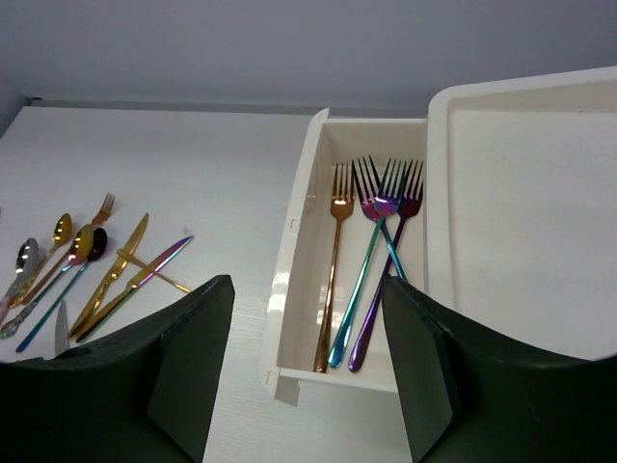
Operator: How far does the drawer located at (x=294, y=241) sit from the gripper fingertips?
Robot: 163 mm
